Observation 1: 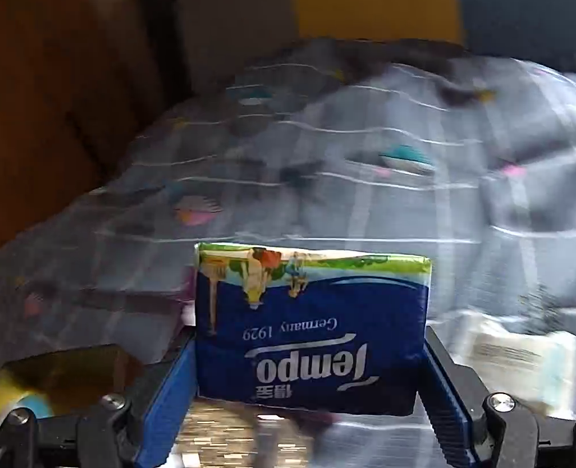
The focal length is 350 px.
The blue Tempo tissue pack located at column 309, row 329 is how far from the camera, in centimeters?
9.4 centimeters
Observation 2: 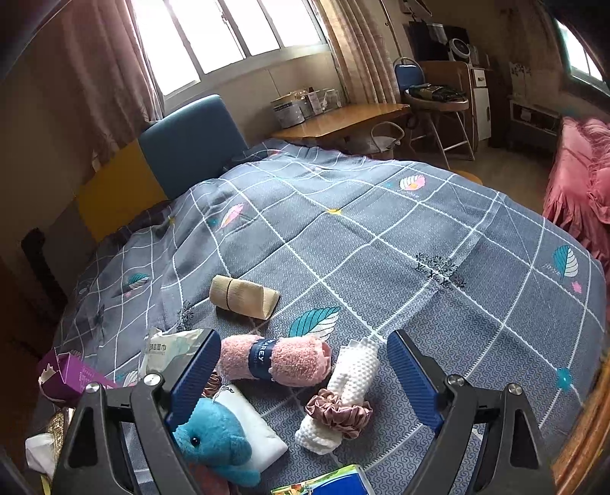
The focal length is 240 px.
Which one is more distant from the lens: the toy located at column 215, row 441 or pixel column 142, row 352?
pixel column 142, row 352
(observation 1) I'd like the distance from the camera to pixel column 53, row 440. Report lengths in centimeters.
5.7 centimeters
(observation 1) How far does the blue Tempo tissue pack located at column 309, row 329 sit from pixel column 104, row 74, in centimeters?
150.1 centimeters
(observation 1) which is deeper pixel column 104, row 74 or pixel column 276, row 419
pixel column 104, row 74
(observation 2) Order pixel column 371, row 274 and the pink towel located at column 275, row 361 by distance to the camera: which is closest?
the pink towel located at column 275, row 361
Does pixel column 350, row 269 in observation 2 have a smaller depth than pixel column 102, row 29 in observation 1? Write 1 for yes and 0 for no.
1
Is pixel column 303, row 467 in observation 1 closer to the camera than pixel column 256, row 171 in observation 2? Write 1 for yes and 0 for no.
1
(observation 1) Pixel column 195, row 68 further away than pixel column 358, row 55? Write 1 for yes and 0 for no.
1
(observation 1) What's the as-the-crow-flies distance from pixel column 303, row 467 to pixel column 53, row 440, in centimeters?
21.3 centimeters
